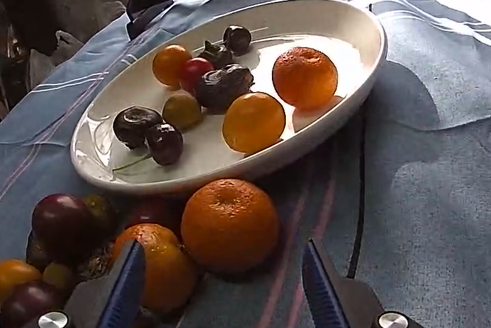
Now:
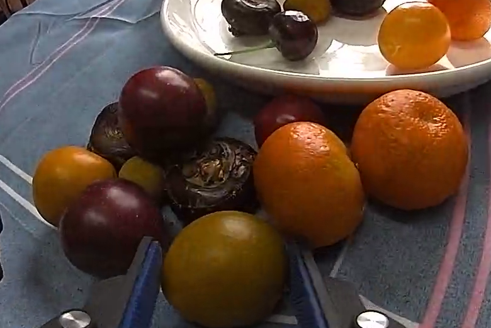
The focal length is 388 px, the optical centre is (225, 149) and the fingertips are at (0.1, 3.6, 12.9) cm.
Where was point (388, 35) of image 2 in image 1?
[227, 129]
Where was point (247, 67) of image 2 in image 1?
[122, 183]
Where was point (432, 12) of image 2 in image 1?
[265, 98]
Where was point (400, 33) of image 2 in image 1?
[237, 125]
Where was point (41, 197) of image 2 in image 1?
out of view
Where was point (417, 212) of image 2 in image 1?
[245, 273]
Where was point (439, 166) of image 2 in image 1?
[237, 239]
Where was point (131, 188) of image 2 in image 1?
[45, 286]
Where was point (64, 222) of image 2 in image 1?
[2, 314]
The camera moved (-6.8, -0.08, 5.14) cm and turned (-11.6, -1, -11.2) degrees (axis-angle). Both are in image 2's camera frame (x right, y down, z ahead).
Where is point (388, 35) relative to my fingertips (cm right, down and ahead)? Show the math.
Match in image 1: (227, 129)
Lens distortion: too large to triangulate
Depth ≈ 17.6 cm
Right of the camera ≈ 8.1 cm
Down from the camera ≈ -5.7 cm
From the fingertips = (right, down, depth) - fingertips = (8.1, -5.7, 17.6) - (0.1, 3.6, 12.9) = (8.0, -9.3, 4.7) cm
Between the fingers? no
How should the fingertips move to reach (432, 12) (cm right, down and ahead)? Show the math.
Match in image 1: (265, 98)
Lens distortion: too large to triangulate
Depth ≈ 16.4 cm
Right of the camera ≈ 10.3 cm
Down from the camera ≈ -6.8 cm
From the fingertips = (right, down, depth) - fingertips = (10.3, -6.8, 16.4) - (0.1, 3.6, 12.9) = (10.2, -10.4, 3.5) cm
Between the fingers? no
